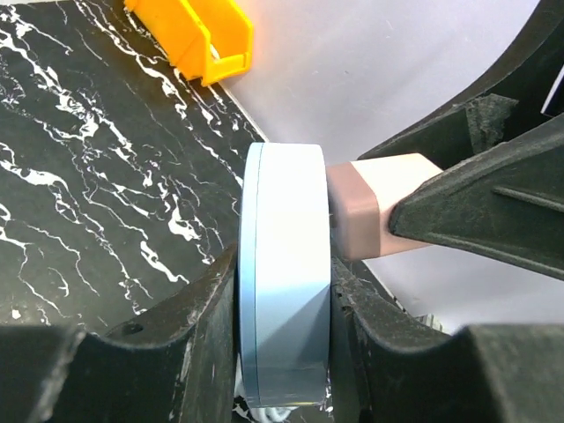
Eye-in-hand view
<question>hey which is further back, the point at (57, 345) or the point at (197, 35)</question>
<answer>The point at (197, 35).</answer>
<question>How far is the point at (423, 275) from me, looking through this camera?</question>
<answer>664 mm.</answer>
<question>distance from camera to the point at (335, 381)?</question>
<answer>120 mm.</answer>
